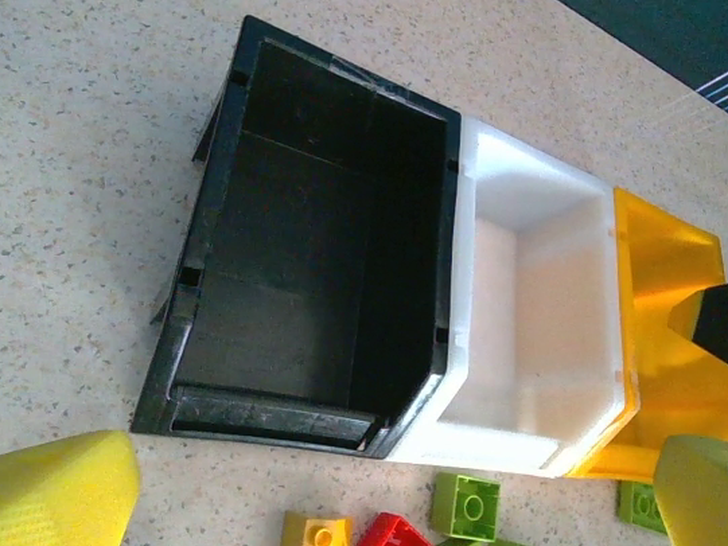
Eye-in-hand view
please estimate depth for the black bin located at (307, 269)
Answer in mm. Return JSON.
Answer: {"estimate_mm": 300}
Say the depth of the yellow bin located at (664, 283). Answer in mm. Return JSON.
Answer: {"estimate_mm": 397}
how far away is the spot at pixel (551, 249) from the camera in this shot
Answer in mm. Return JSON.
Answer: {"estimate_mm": 351}
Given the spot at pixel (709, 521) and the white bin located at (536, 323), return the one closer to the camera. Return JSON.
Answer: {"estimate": "spot at pixel (709, 521)"}
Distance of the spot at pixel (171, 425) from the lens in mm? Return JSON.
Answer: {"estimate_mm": 219}
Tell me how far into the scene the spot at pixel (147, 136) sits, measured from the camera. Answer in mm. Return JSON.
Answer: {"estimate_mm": 279}
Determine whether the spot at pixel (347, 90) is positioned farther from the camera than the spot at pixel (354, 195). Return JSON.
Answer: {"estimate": false}
